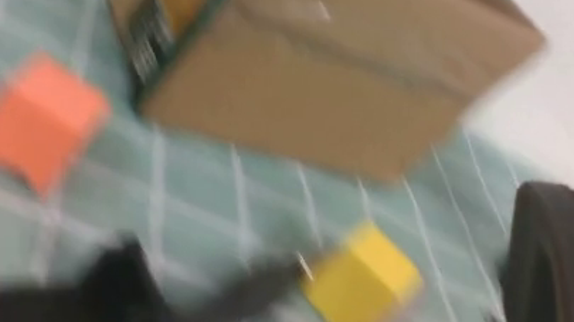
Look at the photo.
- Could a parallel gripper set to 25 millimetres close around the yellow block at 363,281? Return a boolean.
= false
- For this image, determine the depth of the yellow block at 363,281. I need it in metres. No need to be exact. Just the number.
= 0.39
